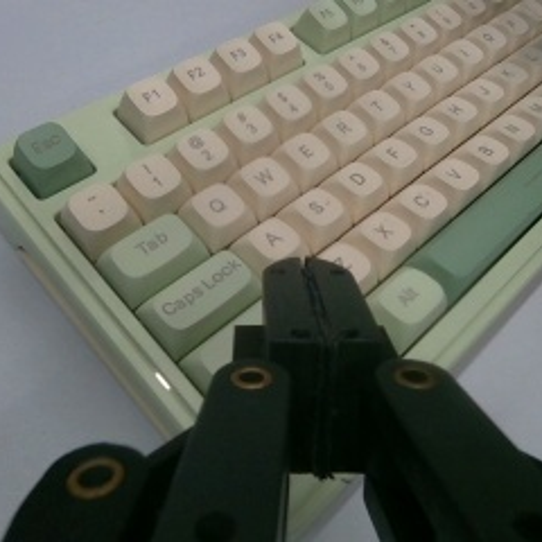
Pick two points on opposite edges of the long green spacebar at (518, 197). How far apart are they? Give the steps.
True size: about 1.7 cm
Opposite edges: (499, 178), (536, 215)
Apparent size = sqrt((536 - 499)^2 + (215 - 178)^2) = 52 px
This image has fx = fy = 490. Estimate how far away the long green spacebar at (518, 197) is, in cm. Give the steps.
Depth = focal length * true size / apparent size = 490 * 1.7 / 52 = 16.0 cm
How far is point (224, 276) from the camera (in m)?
0.134
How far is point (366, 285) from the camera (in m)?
0.139
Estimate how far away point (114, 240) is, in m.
0.138
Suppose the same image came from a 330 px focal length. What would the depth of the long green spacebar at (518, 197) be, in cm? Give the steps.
Depth = focal length * true size / apparent size = 330 * 1.7 / 52 = 10.8 cm
